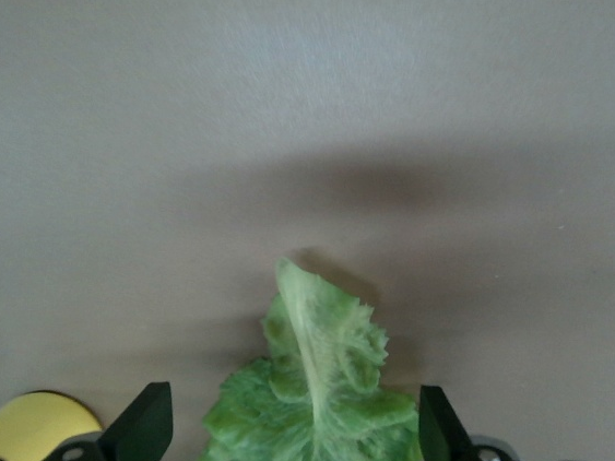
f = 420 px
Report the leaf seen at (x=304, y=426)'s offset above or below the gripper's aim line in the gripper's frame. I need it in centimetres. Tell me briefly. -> You'd move 4.0cm down.
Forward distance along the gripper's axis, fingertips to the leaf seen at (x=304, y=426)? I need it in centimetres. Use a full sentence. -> The leaf seen at (x=304, y=426) lies ahead of the gripper tips, along the gripper axis, by 4.7cm.
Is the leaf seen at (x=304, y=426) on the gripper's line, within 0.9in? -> nope
